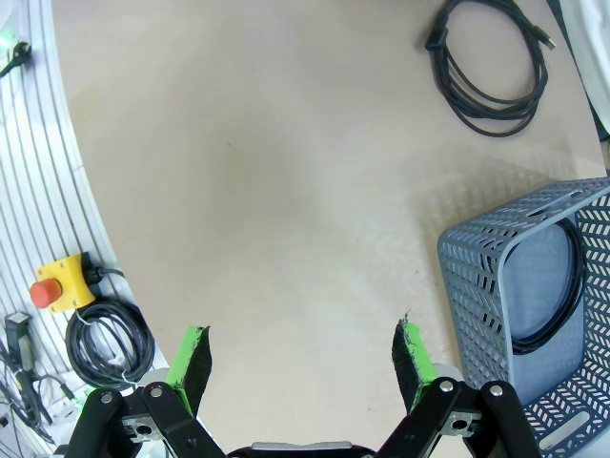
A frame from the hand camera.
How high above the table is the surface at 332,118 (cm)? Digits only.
0.0
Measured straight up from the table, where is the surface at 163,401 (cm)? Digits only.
23.7
